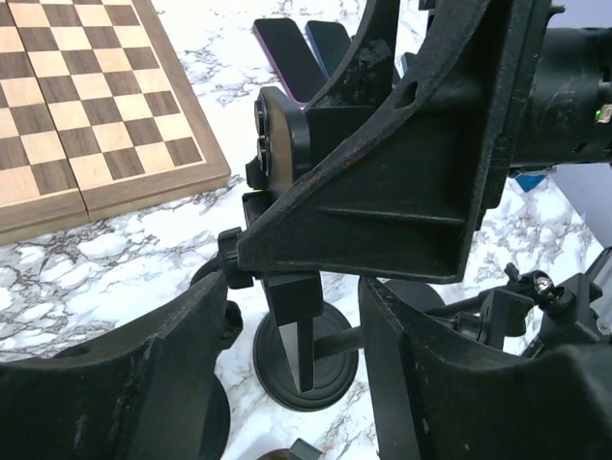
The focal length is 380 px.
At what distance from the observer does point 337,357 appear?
1.265ft

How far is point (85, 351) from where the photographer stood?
0.248 ft

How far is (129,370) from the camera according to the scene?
2.68 inches

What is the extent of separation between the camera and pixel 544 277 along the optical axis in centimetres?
30.7

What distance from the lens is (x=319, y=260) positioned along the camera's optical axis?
0.139 meters

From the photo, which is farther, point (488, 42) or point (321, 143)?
point (321, 143)

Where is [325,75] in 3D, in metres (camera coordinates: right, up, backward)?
(0.029, 0.227, -0.557)

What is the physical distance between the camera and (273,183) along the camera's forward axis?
0.178 m

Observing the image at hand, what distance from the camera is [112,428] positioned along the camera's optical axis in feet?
0.206

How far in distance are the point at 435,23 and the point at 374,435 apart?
0.388 meters

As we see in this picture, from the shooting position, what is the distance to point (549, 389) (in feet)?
0.125

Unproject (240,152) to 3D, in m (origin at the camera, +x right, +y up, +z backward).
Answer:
(-0.078, 0.092, -0.452)

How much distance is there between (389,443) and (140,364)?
6.5 centimetres

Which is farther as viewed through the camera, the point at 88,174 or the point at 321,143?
the point at 88,174

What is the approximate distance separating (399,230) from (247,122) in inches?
14.87

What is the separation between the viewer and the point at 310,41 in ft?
1.888

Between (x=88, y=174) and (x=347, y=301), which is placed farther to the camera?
(x=347, y=301)

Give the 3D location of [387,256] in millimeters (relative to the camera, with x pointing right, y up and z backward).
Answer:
(30, -10, -139)

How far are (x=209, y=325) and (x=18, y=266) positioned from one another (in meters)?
0.289

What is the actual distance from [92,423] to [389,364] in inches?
2.57

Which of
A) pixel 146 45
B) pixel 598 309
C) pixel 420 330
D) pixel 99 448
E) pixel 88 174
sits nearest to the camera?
pixel 99 448

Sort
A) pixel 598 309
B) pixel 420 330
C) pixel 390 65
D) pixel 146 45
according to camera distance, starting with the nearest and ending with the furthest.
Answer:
pixel 420 330
pixel 390 65
pixel 146 45
pixel 598 309

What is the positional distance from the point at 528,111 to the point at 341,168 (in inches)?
2.97
